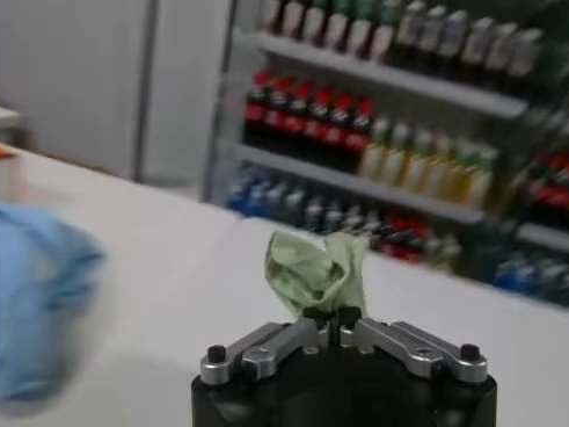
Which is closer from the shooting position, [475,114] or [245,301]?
[245,301]

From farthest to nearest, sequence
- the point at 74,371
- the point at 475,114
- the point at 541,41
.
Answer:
the point at 475,114 → the point at 541,41 → the point at 74,371

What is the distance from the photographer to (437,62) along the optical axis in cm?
117.1

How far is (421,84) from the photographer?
3.788ft

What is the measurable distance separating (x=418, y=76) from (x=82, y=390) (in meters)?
1.165

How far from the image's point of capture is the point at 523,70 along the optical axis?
1.131 metres

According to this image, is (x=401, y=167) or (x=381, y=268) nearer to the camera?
(x=381, y=268)

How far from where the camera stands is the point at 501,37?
3.643 feet

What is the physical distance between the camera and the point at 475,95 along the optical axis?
3.724 ft

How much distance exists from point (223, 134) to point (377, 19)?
0.631 metres

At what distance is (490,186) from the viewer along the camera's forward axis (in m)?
1.217

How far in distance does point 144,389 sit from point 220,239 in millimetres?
254

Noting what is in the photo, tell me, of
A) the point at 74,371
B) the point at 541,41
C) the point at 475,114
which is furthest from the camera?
the point at 475,114

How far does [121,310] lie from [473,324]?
42.0 centimetres

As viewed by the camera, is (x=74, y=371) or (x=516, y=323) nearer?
(x=74, y=371)

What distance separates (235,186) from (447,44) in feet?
2.747

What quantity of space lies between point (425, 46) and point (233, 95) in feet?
2.170

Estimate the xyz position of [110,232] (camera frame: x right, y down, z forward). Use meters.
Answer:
(-0.224, 0.025, 0.506)

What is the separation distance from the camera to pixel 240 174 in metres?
1.582

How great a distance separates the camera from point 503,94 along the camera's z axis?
3.834 feet

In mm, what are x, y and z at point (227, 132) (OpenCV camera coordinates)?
(-198, -284, 1371)

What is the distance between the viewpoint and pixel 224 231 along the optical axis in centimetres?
56.4

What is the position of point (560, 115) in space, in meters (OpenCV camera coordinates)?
(0.775, -0.275, 1.025)
